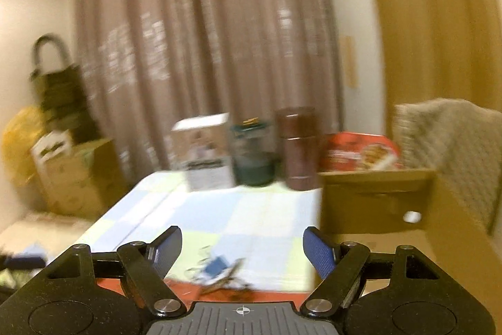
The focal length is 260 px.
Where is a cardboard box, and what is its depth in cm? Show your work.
Location: (200, 139)
Edge pixels: (176, 155), (229, 150)
Size in pixels = sqrt((229 - 176)^2 + (155 - 150)^2) = 53 px
True size: about 14.2 cm
Distance from the camera = focal length * true size / size in pixels = 260 * 14.2 / 53 = 69.7 cm
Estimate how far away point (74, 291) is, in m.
0.052
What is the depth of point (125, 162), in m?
1.879
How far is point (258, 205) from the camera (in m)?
0.598
